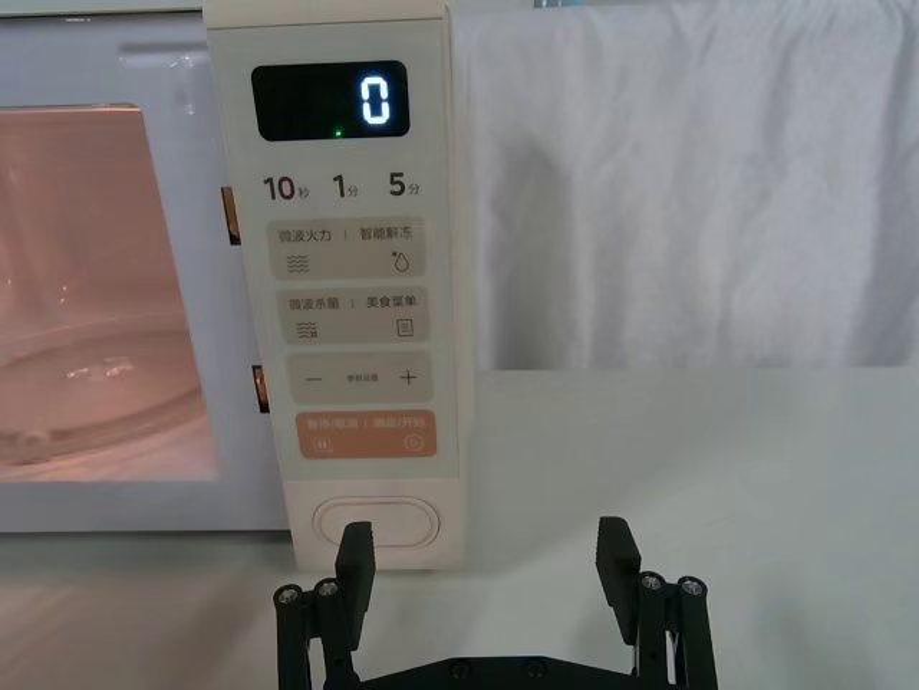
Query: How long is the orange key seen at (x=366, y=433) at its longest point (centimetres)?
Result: 5.8
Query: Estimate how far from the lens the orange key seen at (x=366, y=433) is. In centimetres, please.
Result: 23.9
